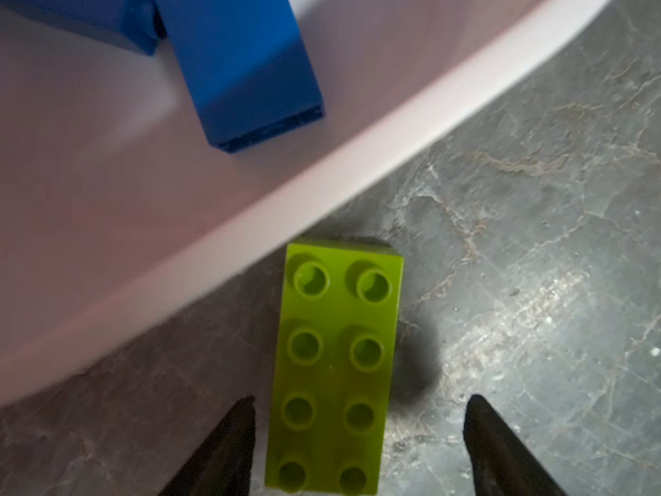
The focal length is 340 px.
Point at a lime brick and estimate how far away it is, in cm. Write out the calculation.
Position in the image: (342, 281)
Edges: (275, 362), (390, 374)
Size in the image = √((390 − 275)² + (374 − 362)²) = 116 px
True size ≈ 3.1 cm
Distance from the camera = focal length × true size / size in the image = 340 × 3.1 / 116 = 9.1 cm
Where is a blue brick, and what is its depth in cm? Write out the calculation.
Position in the image: (229, 21)
Edges: (182, 71), (298, 27)
Size in the image = √((298 − 182)² + (71 − 27)²) = 124 px
True size ≈ 3.1 cm
Distance from the camera = focal length × true size / size in the image = 340 × 3.1 / 124 = 8.5 cm
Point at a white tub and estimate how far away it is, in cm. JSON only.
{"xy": [73, 214], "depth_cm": 9.7}
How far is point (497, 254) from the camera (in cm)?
11.1
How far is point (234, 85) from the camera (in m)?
0.087
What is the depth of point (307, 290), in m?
0.090
